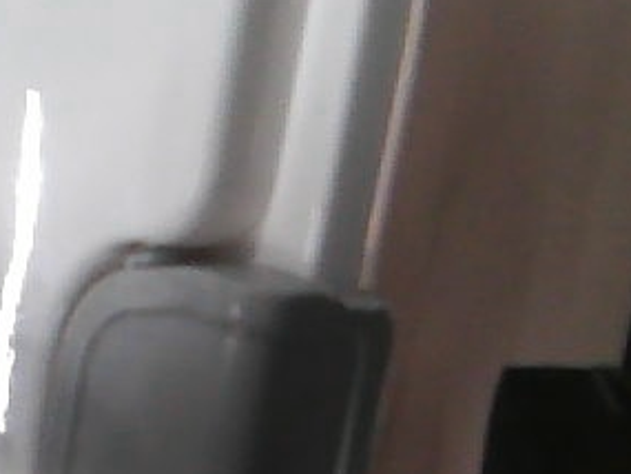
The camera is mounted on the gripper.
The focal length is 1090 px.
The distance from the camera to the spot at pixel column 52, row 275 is 4.7 inches.
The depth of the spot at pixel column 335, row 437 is 4.2 inches.
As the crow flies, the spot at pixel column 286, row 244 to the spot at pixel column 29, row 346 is 1.4 inches.
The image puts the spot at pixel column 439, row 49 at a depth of 4.6 inches.
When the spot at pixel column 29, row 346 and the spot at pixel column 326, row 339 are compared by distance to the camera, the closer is the spot at pixel column 326, row 339.
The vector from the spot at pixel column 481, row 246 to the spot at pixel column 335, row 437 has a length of 1.8 inches.
